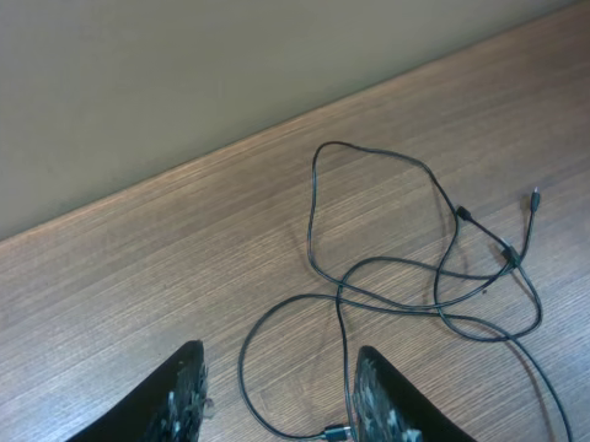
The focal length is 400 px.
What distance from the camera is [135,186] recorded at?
484 mm

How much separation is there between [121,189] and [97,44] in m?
0.19

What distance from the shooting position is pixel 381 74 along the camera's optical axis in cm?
55.5

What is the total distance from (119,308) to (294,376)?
194 mm

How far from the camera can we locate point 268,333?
39.4cm

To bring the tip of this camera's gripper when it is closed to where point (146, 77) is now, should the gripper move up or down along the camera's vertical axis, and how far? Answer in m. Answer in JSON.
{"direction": "up", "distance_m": 0.177}

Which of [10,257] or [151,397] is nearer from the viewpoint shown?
[151,397]

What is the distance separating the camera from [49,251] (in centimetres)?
44.5

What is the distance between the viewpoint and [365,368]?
0.08 meters

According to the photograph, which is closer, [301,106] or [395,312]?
[395,312]

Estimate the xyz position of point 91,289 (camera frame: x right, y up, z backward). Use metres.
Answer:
(-0.219, -0.073, -0.421)

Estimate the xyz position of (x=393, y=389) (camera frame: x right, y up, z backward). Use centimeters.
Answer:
(1.7, -3.0, -7.0)

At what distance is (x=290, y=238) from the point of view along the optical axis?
443 millimetres

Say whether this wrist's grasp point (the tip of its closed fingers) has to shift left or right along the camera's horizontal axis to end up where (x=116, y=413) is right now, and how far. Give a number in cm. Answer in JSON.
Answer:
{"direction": "left", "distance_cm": 2.4}

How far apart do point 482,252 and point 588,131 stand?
231mm

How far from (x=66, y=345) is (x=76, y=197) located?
0.576 feet

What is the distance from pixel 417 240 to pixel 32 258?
0.43 metres

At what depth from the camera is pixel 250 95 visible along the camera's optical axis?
47.3 cm

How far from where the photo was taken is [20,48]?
31.6 centimetres

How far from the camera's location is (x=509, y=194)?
0.46 m

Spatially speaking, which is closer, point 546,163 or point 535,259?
point 535,259

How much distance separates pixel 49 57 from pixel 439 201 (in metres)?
0.41

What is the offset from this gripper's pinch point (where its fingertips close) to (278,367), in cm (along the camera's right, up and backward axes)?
(-1.2, -10.6, -28.3)

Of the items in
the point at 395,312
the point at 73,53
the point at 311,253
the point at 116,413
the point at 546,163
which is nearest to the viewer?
the point at 116,413

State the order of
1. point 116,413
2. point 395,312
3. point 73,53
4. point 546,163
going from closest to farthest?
point 116,413, point 73,53, point 395,312, point 546,163

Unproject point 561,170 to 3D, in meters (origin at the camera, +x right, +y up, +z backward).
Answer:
(0.314, 0.060, -0.475)

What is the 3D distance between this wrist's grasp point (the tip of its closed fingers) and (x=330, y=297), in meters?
0.32
